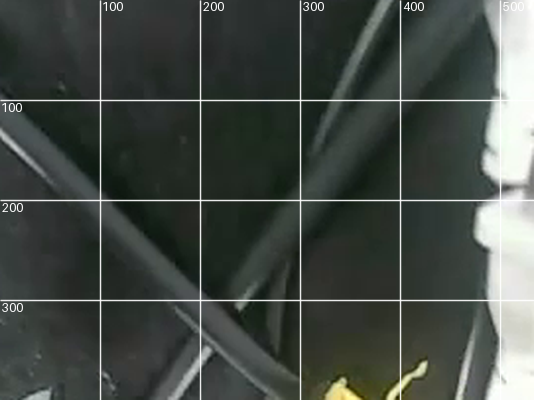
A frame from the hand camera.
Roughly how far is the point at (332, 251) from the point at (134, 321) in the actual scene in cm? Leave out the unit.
2.9
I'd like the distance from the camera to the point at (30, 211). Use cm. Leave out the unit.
11.8
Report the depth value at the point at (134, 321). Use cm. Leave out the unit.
12.5
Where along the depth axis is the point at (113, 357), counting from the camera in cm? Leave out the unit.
12.5
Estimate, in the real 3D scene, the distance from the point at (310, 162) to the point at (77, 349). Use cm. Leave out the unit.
4.2
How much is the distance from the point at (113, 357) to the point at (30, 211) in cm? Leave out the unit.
2.4
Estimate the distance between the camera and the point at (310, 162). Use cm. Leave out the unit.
12.0
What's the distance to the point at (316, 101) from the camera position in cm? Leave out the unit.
12.0
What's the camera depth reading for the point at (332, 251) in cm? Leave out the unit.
12.6
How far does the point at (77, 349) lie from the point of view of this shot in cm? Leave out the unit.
12.4
